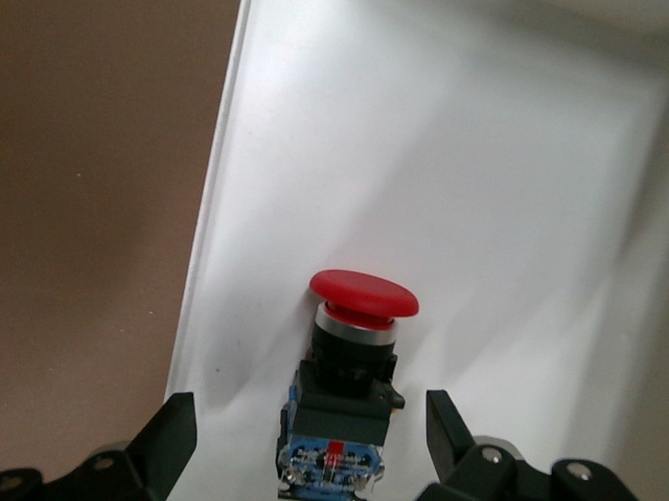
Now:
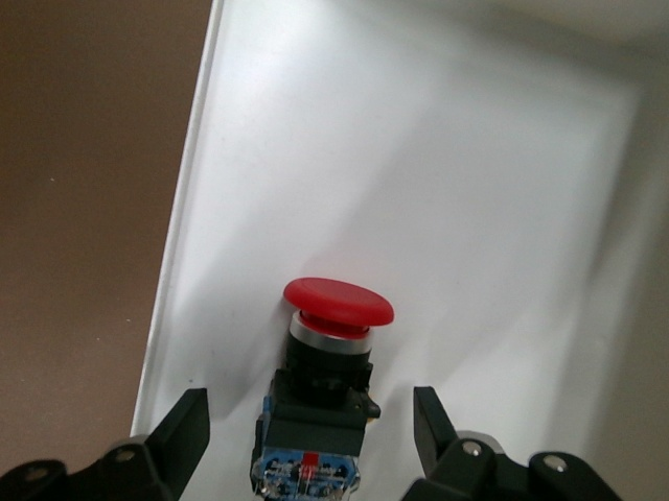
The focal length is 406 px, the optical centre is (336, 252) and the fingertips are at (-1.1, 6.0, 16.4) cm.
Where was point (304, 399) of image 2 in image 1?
[330, 389]
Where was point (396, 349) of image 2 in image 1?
[420, 340]
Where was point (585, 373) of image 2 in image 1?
[610, 369]
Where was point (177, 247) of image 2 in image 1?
[205, 239]
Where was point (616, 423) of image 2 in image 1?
[642, 420]
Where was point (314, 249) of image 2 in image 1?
[338, 241]
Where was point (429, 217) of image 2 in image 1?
[453, 211]
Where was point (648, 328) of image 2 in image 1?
out of view
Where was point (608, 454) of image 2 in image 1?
[636, 452]
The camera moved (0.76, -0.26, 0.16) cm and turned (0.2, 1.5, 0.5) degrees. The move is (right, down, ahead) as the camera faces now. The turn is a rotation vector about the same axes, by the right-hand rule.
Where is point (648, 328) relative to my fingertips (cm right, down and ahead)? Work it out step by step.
Same point in image 1: out of view, so can't triangulate
Estimated depth ≈ 16.9 cm
Right of the camera ≈ 13.2 cm
Down from the camera ≈ 3.2 cm
From the fingertips = (right, down, depth) − fingertips = (13.2, 3.2, 16.9) − (-1.1, 6.0, 16.4) = (14.3, -2.8, 0.5) cm
If I closed now, would that point be between the fingertips? no
